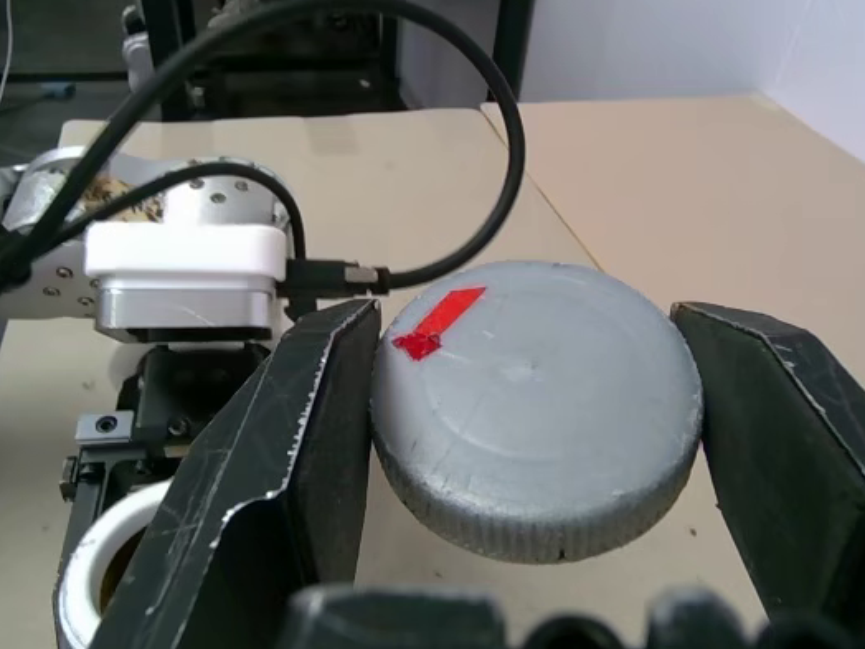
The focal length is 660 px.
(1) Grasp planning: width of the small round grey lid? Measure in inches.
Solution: 1.7in
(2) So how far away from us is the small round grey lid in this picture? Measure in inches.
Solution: 3.3in
